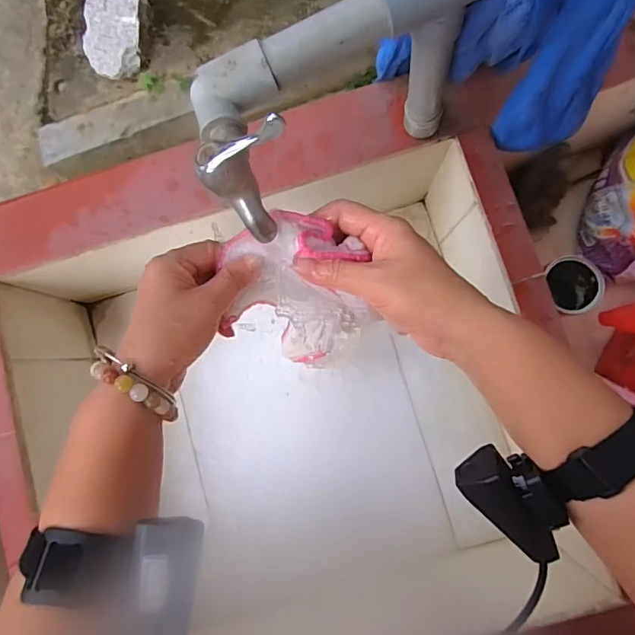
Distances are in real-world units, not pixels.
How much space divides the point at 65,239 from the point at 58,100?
111.6 centimetres

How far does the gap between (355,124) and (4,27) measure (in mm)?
1387

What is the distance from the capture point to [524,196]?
0.618 meters

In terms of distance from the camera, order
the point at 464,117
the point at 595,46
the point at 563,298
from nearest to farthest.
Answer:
the point at 595,46 → the point at 464,117 → the point at 563,298

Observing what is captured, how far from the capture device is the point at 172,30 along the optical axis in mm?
1376

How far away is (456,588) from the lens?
2.041ft

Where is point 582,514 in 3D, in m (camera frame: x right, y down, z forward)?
(0.152, 0.113, 0.282)

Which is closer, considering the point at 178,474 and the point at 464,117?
the point at 464,117

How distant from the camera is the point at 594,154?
63.3cm

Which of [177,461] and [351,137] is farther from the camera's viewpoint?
[177,461]

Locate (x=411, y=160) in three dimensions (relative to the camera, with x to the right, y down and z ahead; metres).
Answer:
(0.152, -0.257, 0.773)

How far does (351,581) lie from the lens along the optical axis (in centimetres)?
62.1

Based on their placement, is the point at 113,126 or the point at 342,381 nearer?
the point at 342,381

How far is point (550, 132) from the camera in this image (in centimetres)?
45.3

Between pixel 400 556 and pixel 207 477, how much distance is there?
0.885 ft

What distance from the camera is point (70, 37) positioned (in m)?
1.344

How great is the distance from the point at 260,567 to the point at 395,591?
0.174m

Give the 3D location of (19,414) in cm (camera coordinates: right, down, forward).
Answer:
(-31.2, 10.1, 49.5)

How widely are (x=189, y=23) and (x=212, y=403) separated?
1261 mm

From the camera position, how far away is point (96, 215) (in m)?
0.501

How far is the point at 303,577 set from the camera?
2.015 ft

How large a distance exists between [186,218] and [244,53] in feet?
0.779

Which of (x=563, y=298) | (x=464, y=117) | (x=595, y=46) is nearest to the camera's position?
(x=595, y=46)
